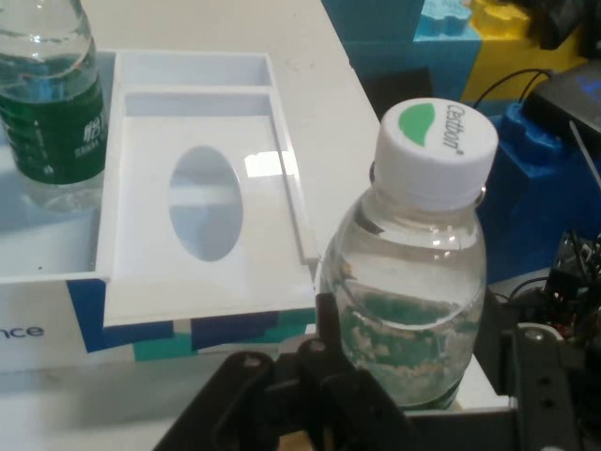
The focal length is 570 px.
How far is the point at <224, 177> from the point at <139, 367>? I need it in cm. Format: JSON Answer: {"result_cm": 11.8}
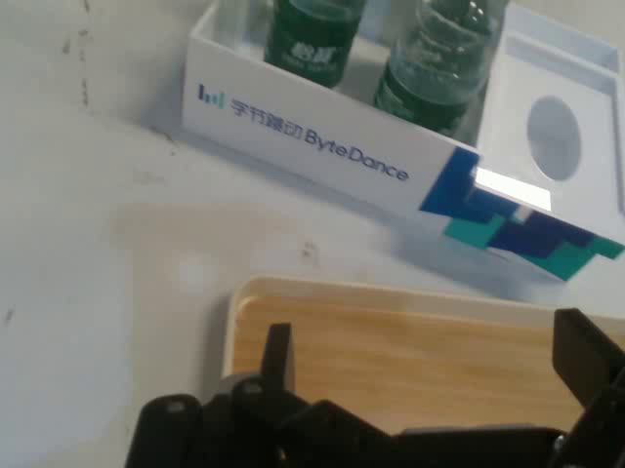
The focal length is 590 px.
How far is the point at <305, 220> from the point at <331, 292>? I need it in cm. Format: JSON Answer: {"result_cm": 6.1}
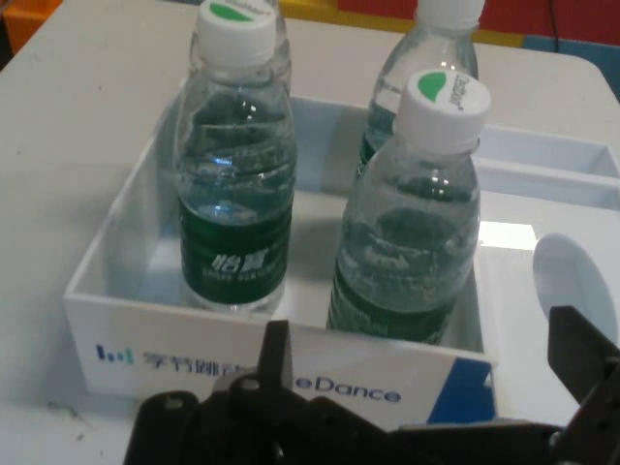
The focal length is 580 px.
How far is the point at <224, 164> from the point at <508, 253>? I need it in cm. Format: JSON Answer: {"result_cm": 16.2}
